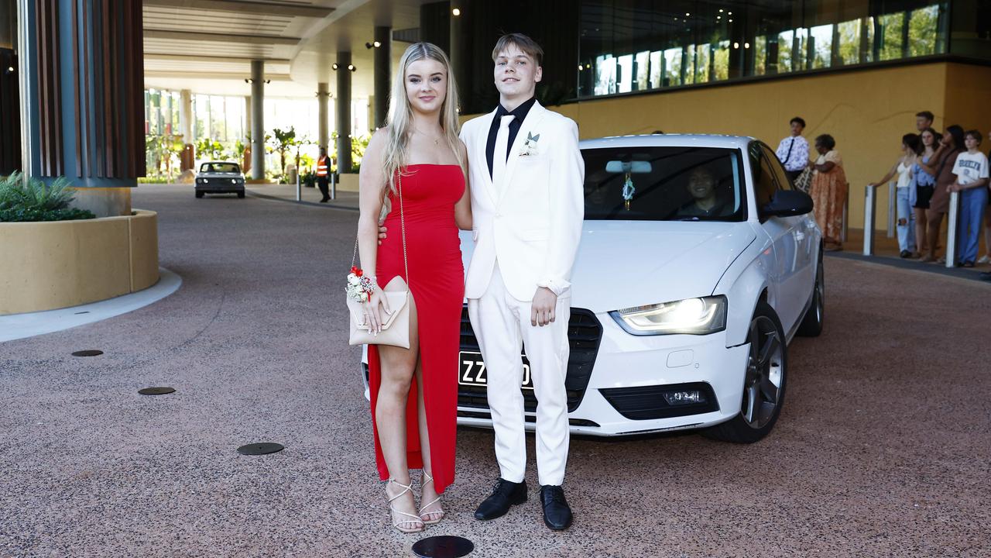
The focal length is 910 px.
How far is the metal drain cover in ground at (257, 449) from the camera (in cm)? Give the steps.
Edges: (237, 451), (284, 447)
True size ~ 22.9 cm
Apparent size = sqrt((284 - 237)**2 + (451 - 447)**2) = 47 px
Distance from the camera = focal length * true size / apparent size = 910 * 22.9 / 47 = 443.4 cm
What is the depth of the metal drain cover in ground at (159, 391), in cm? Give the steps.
Edges: (137, 392), (175, 390)
True size ~ 22.8 cm
Apparent size = sqrt((175 - 137)**2 + (392 - 390)**2) = 38 px
Distance from the camera = focal length * true size / apparent size = 910 * 22.8 / 38 = 546.0 cm
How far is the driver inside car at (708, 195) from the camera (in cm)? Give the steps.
Edges: (679, 210), (732, 210)
True size ~ 30.7 cm
Apparent size = 732 - 679 = 53 px
Distance from the camera = focal length * true size / apparent size = 910 * 30.7 / 53 = 527.1 cm
